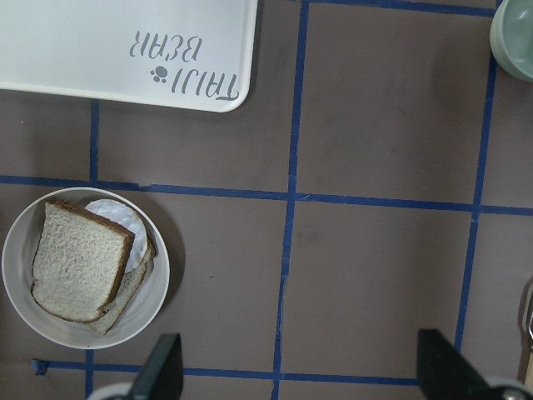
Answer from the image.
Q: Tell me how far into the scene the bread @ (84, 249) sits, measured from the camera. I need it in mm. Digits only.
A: 442
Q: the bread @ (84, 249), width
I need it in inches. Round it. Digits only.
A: 4
